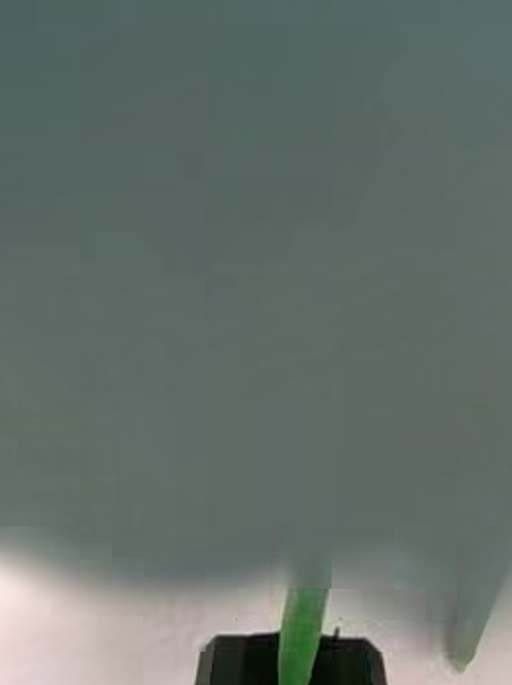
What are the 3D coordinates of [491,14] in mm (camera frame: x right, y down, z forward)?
(27, -37, 83)

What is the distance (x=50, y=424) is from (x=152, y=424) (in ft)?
0.047

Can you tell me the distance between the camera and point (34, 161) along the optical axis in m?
0.092

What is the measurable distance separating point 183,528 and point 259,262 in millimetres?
46

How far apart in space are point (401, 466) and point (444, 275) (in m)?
0.031

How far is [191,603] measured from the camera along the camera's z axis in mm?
128

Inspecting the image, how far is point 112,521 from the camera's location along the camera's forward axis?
0.119 m

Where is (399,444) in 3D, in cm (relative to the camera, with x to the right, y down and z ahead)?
(2.1, 1.5, 11.3)

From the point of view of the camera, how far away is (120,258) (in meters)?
0.098

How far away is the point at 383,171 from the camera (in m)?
0.092

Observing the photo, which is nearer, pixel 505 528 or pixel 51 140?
pixel 51 140

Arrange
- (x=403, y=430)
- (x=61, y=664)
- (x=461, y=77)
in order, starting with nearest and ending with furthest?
(x=461, y=77), (x=403, y=430), (x=61, y=664)

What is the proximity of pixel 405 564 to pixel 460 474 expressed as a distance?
0.019 m

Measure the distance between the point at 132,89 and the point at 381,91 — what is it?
0.029 meters

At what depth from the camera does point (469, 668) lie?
137 mm

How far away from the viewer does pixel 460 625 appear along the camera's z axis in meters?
0.131

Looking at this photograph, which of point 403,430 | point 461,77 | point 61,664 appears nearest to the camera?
point 461,77

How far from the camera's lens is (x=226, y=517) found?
0.390 feet

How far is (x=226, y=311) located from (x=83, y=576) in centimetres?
5.2

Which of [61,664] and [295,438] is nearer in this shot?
[295,438]

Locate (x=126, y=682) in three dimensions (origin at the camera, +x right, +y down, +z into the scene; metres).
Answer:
(-0.022, 0.057, 0.137)

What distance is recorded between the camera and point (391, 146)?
9.1 centimetres
